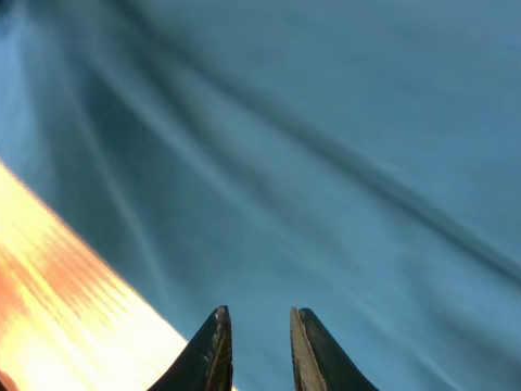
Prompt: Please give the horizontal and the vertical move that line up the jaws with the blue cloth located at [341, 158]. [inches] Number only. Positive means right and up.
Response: 1.3, 0.7

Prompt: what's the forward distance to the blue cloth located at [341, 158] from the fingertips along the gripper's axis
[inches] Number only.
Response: 3.5

